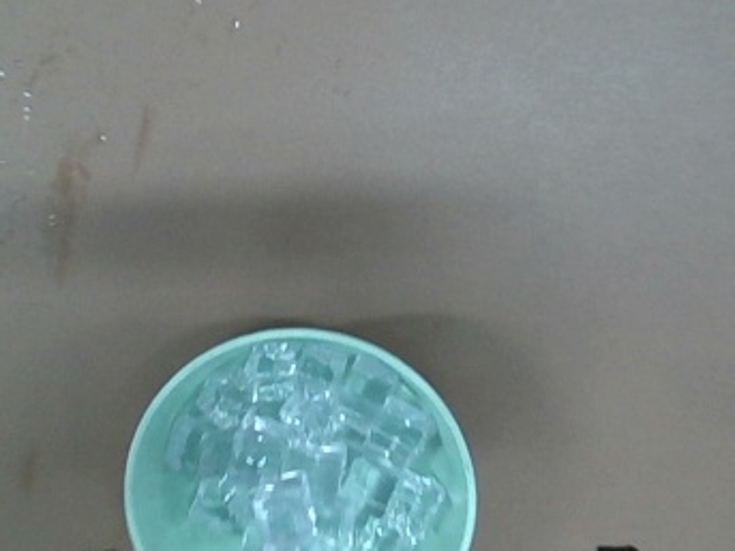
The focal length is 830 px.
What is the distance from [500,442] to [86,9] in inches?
10.04

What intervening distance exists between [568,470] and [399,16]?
209mm

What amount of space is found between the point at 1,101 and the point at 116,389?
0.132 m

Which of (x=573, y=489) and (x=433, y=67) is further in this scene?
(x=573, y=489)

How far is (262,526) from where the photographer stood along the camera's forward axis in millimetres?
352

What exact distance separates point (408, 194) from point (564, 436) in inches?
4.99

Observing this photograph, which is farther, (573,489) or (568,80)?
(573,489)

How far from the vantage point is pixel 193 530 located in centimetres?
35.1

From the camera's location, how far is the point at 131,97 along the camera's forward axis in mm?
354

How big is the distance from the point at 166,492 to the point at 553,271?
186 mm

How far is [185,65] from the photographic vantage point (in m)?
0.350

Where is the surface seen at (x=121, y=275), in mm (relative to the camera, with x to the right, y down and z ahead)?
(-106, 0, 366)

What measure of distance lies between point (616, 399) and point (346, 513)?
0.126m

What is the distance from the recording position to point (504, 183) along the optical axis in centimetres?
34.8

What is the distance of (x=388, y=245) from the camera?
35.5cm

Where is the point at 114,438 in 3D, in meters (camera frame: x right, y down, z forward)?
(-0.112, 0.073, 0.377)

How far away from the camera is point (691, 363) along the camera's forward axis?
0.354 meters

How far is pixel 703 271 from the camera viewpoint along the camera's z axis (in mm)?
348

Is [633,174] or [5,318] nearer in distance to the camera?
[633,174]

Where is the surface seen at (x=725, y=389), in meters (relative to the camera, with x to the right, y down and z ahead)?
(0.157, 0.050, 0.354)

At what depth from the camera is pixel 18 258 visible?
0.368 meters
